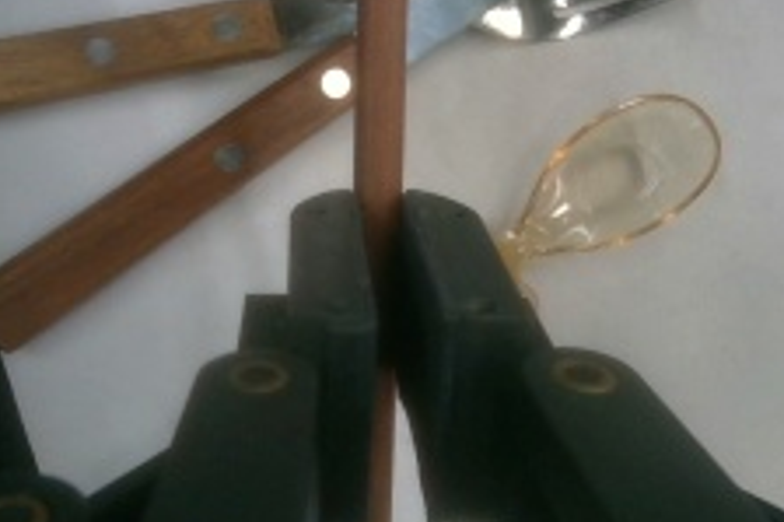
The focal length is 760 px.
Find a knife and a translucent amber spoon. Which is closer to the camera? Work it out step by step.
Knife: pixel (47, 278), depth ≈ 15.3 cm
Translucent amber spoon: pixel (635, 166), depth ≈ 17.6 cm
Depths: 15.3 < 17.6
Answer: knife
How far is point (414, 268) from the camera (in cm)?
8.0
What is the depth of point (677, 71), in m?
0.178
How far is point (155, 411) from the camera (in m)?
0.165
